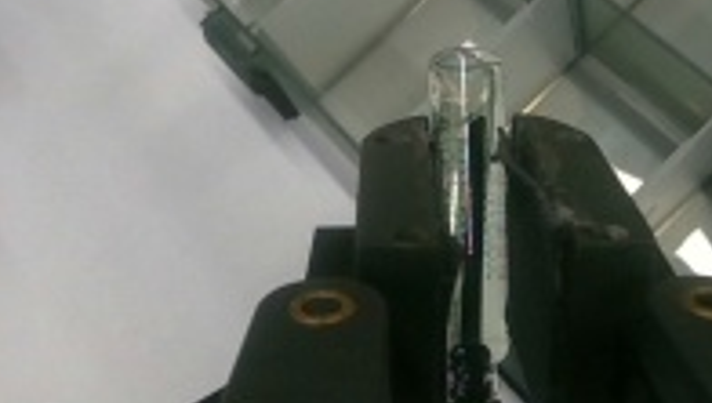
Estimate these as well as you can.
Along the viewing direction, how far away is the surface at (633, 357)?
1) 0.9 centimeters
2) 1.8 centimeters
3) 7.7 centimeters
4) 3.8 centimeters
3) 7.7 centimeters
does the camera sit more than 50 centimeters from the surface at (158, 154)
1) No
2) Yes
1) No
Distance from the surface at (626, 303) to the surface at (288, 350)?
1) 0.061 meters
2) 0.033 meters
2) 0.033 meters
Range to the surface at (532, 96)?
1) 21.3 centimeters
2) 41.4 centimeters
1) 21.3 centimeters
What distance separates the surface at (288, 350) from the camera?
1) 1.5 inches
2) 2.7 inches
2) 2.7 inches
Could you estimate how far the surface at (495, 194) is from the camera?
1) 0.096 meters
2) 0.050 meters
1) 0.096 meters
